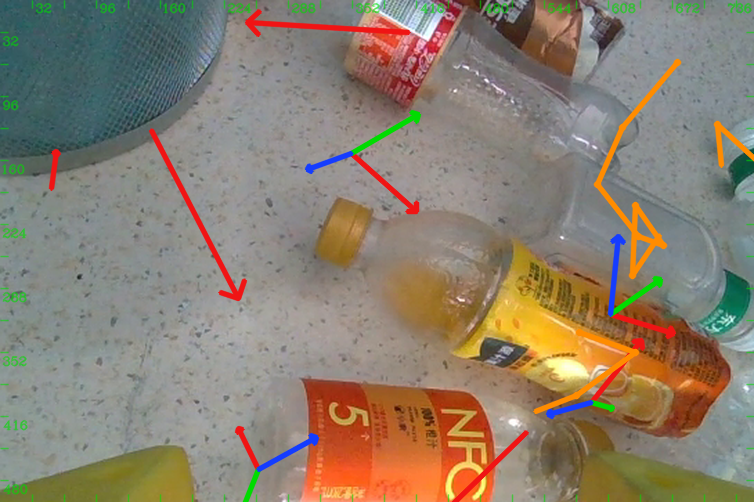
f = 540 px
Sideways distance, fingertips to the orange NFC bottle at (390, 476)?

Right 0.1 in.

